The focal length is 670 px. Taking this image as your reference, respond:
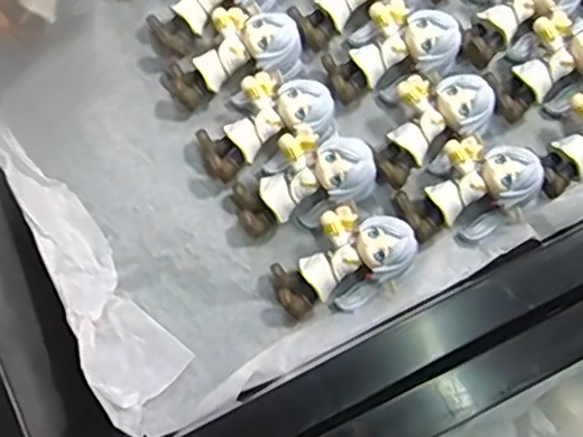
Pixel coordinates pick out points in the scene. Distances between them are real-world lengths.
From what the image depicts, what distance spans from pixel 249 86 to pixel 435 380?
156 mm

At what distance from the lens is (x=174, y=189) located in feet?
1.003

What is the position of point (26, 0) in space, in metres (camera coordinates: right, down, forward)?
(-0.110, -0.091, 0.281)

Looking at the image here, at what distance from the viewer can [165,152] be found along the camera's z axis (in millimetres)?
315

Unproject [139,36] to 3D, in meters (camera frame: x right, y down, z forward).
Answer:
(-0.074, -0.089, 0.328)

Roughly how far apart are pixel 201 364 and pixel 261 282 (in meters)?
0.045

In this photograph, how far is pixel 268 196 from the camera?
0.295m

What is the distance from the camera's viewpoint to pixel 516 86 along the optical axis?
31.6 centimetres

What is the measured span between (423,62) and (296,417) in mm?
173

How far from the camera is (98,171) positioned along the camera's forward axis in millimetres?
307

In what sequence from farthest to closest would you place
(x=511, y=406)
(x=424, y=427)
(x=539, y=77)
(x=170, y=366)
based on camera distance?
(x=539, y=77) > (x=170, y=366) > (x=511, y=406) > (x=424, y=427)

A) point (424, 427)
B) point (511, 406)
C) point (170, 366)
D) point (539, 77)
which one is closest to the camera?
point (424, 427)

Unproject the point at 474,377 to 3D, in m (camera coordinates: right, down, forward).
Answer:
(0.058, 0.050, 0.212)

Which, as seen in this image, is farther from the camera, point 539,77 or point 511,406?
point 539,77

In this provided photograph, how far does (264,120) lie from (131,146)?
0.212 ft

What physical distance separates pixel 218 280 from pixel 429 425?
12.4 cm

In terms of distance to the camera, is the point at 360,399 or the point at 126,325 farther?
the point at 126,325

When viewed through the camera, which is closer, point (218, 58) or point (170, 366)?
point (170, 366)

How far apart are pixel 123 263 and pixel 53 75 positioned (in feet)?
0.323

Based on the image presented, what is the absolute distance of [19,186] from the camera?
0.928 ft

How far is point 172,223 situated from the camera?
0.985 feet

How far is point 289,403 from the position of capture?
0.211m

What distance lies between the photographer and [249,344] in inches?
11.55
